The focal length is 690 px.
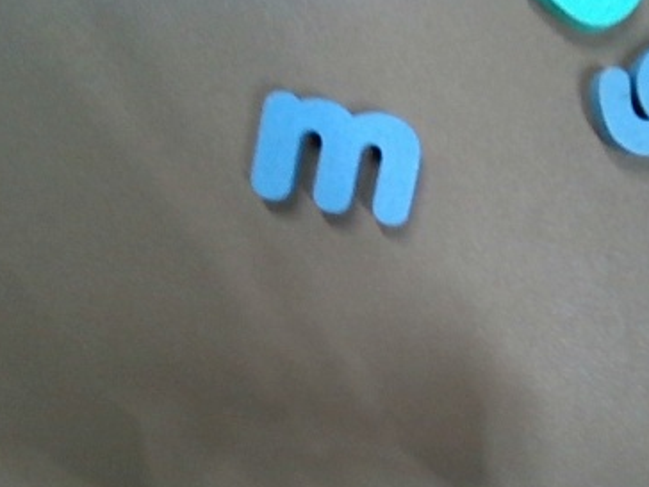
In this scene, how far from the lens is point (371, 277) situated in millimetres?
168

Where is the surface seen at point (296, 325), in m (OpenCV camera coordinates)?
(-0.006, 0.020, 0.170)

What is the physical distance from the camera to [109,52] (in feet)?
0.550

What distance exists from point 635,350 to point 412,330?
57 mm

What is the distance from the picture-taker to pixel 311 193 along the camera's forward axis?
0.167 m

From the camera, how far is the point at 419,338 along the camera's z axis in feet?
0.553

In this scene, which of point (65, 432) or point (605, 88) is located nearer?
point (605, 88)

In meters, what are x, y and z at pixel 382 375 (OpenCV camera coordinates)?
(0.015, 0.033, 0.170)

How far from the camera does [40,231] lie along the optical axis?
17.3 centimetres

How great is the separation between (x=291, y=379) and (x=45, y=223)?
68 millimetres

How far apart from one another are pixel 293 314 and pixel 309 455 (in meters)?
0.037

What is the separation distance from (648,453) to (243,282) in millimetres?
113

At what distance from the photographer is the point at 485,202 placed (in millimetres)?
164

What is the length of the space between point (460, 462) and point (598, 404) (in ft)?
0.126

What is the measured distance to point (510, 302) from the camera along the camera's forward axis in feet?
0.545

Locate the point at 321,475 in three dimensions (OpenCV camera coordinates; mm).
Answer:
(-1, 59, 174)

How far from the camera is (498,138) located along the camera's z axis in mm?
163

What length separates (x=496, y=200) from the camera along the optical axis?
16.4 centimetres

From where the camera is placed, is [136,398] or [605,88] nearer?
[605,88]

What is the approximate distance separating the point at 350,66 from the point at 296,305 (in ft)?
0.189
